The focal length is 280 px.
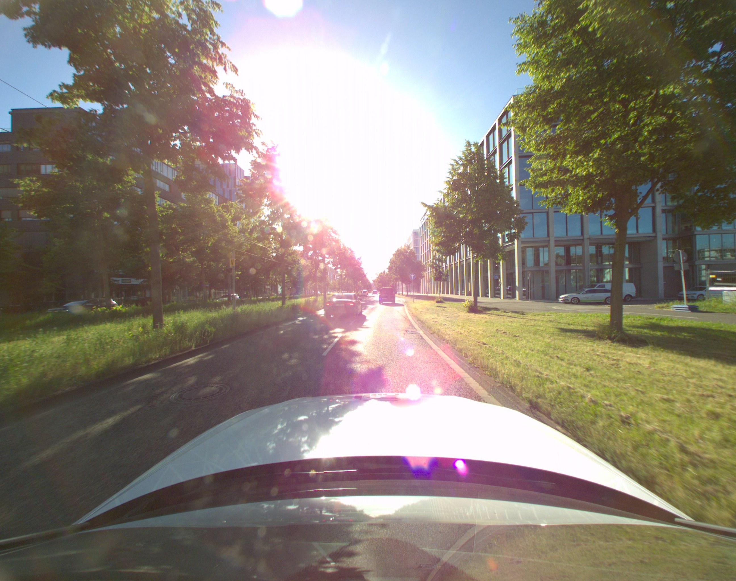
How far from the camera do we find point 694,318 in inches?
425

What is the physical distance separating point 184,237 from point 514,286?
137 ft

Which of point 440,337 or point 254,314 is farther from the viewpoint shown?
point 254,314

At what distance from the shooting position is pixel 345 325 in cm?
1202

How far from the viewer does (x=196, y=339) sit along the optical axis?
23.2 feet

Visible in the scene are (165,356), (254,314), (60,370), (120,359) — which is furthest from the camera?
(254,314)

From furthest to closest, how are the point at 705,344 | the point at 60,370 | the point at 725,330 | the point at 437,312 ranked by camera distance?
1. the point at 437,312
2. the point at 725,330
3. the point at 705,344
4. the point at 60,370

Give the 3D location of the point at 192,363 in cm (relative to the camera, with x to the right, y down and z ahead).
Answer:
(-381, 155, 579)

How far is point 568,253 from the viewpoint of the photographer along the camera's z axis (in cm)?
3600

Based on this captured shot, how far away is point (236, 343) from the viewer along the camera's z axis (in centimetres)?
809

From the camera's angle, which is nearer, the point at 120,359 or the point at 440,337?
the point at 120,359

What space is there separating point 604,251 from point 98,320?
162 ft

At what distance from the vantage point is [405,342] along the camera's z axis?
26.1ft

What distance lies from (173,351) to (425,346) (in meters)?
5.99

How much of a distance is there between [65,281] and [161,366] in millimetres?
52962

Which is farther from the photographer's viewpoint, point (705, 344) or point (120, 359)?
point (705, 344)

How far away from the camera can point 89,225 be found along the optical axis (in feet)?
52.1

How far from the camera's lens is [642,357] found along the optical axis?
5049mm

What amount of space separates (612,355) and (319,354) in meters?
6.05

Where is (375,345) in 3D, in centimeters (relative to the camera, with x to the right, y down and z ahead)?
(8, 154, 757)

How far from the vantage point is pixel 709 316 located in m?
11.1

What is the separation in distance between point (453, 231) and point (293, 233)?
29.6ft

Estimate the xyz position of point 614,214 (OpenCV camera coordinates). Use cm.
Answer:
(611, -187, 695)
